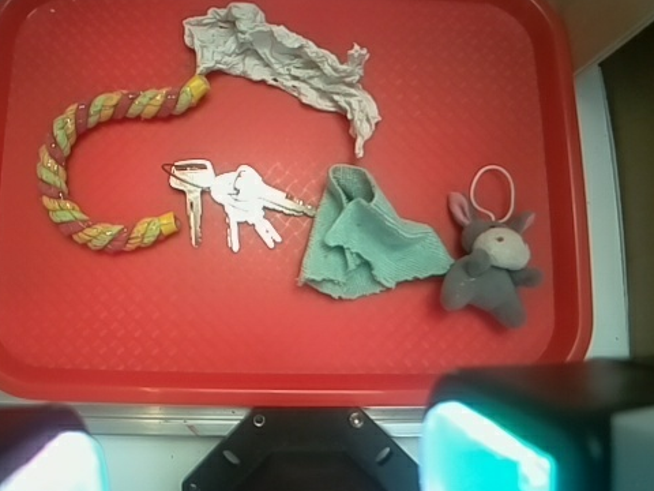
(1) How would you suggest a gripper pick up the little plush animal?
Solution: Close gently around its soft body and lift slowly, taking care not to snag the loop on its head.
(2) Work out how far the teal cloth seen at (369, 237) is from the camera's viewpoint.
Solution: 11.2 inches
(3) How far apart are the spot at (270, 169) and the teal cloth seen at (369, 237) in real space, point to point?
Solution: 3.2 inches
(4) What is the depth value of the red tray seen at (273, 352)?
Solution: 11.1 inches
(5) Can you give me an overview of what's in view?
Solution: A red tray holds a twisted multicolored rope, a bunch of keys, a crumpled whitish piece of material, a teal cloth and a small grey plush animal with a loop. The items are spread out across the tray, and dark parts of a gripper show along the bottom edge of the picture.
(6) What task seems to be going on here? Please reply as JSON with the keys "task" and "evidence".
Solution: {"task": "probably picking up or sorting assorted objects", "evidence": "several unrelated items are spread out on a surface in front of a gripper"}
